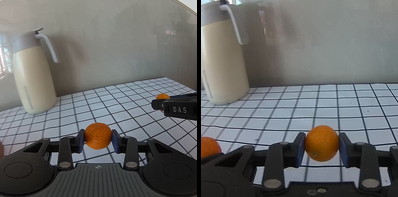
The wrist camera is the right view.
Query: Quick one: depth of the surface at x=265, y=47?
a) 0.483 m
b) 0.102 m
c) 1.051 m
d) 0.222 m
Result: a
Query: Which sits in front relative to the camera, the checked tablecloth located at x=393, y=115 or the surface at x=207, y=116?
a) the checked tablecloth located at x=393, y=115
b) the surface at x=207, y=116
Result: a
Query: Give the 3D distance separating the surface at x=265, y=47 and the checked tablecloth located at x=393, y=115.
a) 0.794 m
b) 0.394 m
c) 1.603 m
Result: b
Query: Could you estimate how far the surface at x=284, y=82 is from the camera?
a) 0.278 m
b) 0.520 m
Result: b
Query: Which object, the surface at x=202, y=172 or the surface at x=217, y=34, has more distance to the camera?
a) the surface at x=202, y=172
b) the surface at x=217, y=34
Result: b
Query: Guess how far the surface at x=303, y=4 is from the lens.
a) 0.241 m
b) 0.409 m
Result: b
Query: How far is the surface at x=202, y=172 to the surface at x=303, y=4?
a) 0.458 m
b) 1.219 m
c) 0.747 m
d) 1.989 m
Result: a
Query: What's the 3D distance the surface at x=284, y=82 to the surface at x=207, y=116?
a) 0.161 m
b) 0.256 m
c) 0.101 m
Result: b
